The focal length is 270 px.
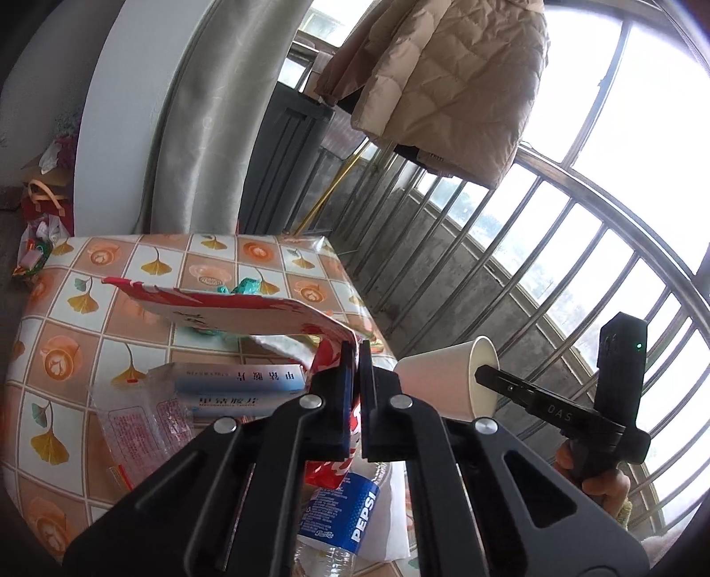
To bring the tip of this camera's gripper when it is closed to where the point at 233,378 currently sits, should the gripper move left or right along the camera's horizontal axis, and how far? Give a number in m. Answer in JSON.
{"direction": "left", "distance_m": 0.113}

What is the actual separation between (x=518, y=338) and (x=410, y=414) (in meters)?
0.91

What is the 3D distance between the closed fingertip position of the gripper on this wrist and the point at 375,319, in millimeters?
1305

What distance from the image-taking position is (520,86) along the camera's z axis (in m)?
0.54

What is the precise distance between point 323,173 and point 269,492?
5.323 feet

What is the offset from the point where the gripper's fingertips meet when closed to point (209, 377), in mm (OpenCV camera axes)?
(-131, 49, 76)

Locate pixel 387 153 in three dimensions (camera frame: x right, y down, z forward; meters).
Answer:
(0.185, -0.789, 1.532)

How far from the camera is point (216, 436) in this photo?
0.06 m

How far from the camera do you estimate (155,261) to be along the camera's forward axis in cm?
35.0

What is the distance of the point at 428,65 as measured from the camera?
0.62m

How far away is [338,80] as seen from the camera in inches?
28.02

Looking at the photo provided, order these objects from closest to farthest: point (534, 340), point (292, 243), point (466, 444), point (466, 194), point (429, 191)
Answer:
point (466, 444) < point (292, 243) < point (534, 340) < point (466, 194) < point (429, 191)

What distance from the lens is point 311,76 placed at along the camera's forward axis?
3.452ft

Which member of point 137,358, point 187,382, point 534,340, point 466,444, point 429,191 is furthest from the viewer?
point 429,191

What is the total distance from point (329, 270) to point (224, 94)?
0.57 meters

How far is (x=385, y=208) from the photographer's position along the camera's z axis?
4.979 feet

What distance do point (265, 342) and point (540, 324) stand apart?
0.95 metres

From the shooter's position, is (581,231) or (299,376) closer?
(299,376)

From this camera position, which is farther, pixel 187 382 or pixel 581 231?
pixel 581 231

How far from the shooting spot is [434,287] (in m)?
1.16

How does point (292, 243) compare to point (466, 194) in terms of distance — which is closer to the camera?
point (292, 243)

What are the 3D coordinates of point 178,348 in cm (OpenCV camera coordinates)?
(-21.9, 8.0, 27.7)

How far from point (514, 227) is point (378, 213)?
2.749ft

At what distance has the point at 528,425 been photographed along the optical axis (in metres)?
0.77

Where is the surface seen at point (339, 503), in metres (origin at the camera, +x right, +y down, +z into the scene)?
(-0.015, 0.188, 0.177)

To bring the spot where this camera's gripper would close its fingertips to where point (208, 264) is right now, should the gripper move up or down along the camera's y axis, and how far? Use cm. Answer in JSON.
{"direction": "up", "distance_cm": 6.7}

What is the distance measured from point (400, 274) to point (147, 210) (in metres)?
1.11
